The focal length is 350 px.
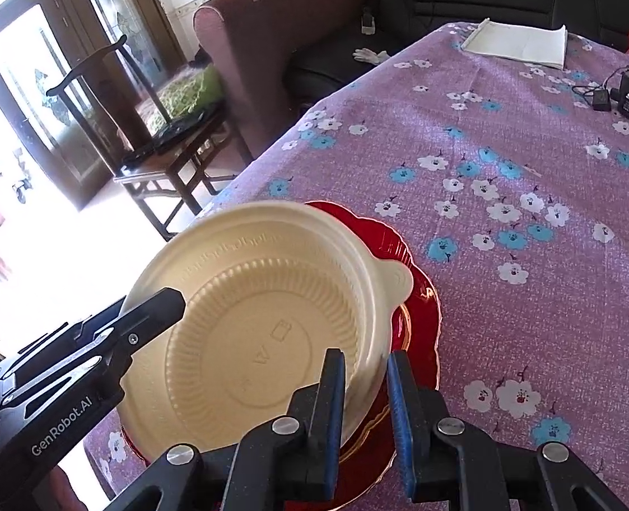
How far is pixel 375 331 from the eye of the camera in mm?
122

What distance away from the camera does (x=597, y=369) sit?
0.15 metres

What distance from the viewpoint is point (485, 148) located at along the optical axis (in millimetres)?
276

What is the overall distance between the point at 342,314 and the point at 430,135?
240 mm

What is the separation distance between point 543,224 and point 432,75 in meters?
0.30

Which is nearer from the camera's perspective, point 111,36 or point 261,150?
point 261,150

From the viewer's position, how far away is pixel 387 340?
12.1 cm

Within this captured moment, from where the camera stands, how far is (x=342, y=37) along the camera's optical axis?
1303 mm

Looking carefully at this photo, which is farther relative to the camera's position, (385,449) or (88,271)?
(88,271)

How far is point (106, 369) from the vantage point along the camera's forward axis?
4.30 inches

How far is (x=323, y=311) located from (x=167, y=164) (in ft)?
3.96

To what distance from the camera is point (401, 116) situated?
34.8 cm

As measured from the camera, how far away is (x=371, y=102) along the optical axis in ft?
1.24

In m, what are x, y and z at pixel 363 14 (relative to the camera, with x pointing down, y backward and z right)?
(-1.140, -1.316, 0.189)

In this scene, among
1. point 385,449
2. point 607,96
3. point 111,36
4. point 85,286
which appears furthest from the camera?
point 111,36

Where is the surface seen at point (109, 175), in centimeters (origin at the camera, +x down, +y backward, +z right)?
(-69.9, -255.9, -180.6)

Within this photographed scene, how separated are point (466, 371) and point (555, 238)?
12.5 centimetres
